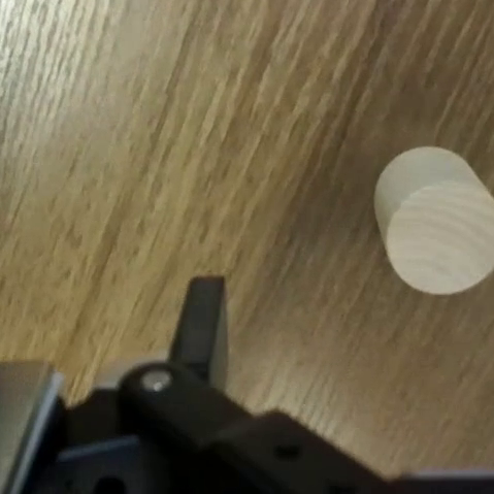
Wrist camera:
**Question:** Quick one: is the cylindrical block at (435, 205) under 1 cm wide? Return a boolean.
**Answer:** false

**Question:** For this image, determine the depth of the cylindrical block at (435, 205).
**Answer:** approx. 18.5 cm

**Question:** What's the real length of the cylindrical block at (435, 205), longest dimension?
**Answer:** approx. 4.1 cm

